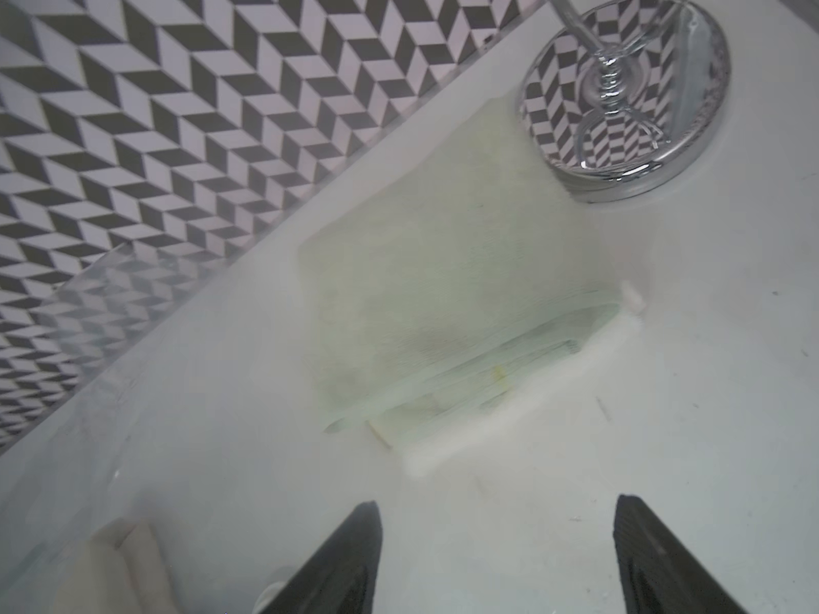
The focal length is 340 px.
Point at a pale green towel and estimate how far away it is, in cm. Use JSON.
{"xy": [459, 282], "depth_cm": 22.6}
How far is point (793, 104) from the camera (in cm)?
21.4
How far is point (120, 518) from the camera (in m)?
0.348
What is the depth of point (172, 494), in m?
0.331
